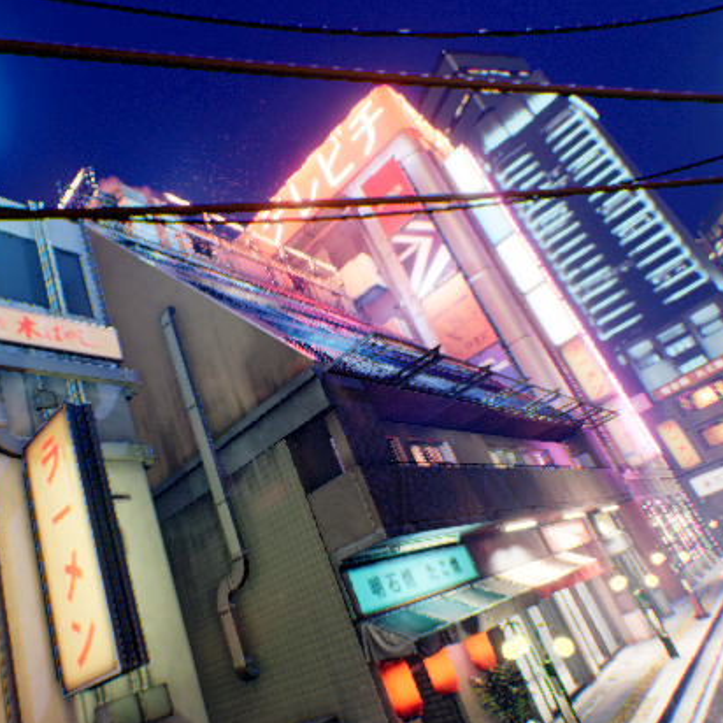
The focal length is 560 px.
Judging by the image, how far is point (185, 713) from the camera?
726 centimetres

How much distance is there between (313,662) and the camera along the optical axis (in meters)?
8.72

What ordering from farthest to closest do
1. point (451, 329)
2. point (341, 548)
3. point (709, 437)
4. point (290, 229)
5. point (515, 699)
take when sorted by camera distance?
point (709, 437), point (290, 229), point (451, 329), point (515, 699), point (341, 548)

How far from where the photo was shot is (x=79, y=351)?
9.16 metres

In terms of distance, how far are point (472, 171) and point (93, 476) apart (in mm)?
32685

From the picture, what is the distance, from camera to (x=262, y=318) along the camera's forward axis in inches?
523

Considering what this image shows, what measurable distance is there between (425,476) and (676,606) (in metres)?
17.9

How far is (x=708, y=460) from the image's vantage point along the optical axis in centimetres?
4686

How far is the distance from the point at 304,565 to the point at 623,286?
261 feet

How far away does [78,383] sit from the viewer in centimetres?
912

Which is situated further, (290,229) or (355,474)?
(290,229)

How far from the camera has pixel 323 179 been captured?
39467mm

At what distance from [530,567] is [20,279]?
13.1 m

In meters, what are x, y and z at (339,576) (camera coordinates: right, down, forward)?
(-0.38, 3.48, 8.76)

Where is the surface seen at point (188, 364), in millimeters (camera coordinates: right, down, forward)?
(-3717, 80, 11635)

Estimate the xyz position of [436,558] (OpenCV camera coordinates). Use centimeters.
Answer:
(144, 397, 1113)

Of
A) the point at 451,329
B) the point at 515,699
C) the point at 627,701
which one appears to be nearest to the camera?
the point at 515,699

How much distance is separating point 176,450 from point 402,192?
2658 cm

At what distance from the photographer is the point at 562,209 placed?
282ft

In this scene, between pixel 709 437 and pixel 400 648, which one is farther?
pixel 709 437

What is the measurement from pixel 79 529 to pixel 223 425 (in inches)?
181

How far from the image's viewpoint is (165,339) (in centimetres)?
1222

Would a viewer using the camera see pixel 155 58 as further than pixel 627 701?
No
